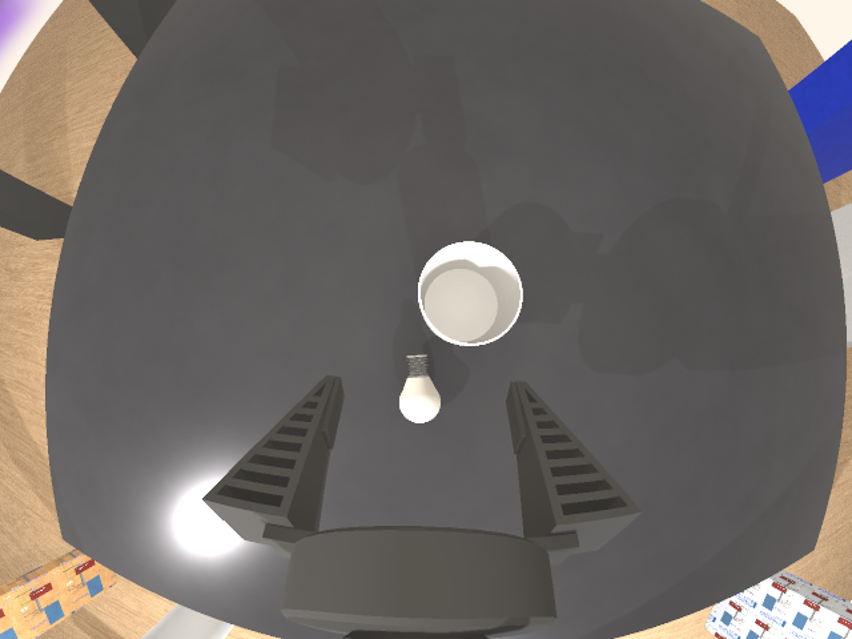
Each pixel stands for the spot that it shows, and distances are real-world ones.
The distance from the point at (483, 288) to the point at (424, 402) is 9cm.
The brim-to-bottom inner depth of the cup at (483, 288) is 5cm.
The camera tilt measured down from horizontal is 84 degrees.
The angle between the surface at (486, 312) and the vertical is 90 degrees.
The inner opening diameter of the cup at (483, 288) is 6cm.
